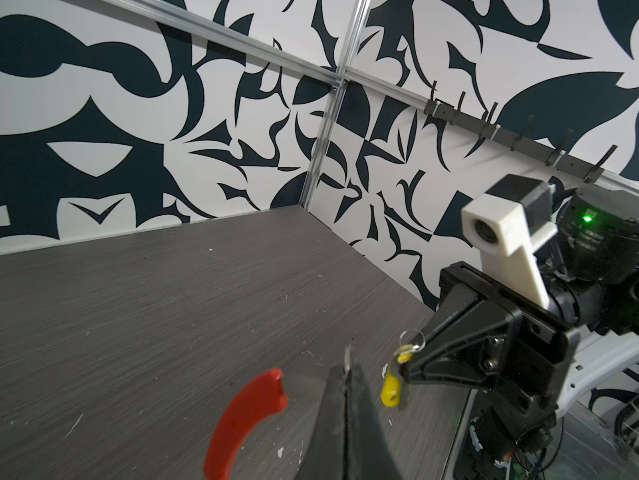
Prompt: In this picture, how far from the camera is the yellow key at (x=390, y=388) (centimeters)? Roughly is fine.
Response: It's 19 cm away.

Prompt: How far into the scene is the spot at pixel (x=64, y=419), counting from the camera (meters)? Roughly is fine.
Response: The depth is 0.35 m.

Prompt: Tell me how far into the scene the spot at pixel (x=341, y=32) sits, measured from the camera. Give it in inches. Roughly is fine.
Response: 30 in from the camera.

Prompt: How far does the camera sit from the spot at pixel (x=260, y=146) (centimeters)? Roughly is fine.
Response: That's 79 cm.

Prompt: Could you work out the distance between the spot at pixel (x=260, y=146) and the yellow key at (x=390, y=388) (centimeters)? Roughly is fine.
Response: It's about 73 cm.

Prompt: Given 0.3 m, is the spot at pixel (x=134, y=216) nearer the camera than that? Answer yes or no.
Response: no

